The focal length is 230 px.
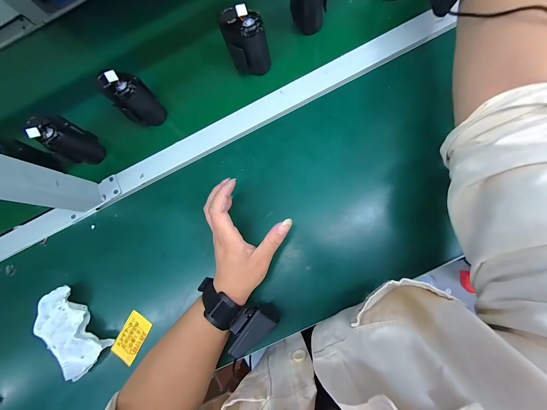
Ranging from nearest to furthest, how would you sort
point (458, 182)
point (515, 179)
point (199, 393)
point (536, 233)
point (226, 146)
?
point (536, 233), point (515, 179), point (458, 182), point (199, 393), point (226, 146)

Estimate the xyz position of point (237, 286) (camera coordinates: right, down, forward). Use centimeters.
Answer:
(-4.2, 9.7, 27.4)

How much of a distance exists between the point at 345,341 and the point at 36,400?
1.754 feet

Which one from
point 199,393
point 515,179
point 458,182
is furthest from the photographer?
point 199,393

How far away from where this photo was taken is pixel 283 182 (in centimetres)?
35.2

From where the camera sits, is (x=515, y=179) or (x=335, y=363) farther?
(x=335, y=363)

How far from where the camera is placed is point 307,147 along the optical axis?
0.35 metres

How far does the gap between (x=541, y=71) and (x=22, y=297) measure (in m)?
0.75

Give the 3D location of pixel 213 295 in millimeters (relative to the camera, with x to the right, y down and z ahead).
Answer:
(-73, 111, 281)

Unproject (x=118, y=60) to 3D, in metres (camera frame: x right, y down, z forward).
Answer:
(-0.299, -0.278, 0.445)

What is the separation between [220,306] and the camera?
27.3cm

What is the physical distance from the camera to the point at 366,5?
1.390 ft

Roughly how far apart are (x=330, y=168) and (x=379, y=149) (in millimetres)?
74

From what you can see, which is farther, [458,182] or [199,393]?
[199,393]

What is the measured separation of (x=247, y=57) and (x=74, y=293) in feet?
1.48

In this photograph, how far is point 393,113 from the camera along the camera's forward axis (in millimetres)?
342

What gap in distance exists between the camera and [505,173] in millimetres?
180

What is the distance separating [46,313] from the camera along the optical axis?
34.7 cm

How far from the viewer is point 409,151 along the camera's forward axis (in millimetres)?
321

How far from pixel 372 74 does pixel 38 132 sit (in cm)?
50.7

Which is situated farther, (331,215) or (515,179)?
(331,215)

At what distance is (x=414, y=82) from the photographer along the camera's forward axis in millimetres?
344

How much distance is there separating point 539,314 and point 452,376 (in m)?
0.07
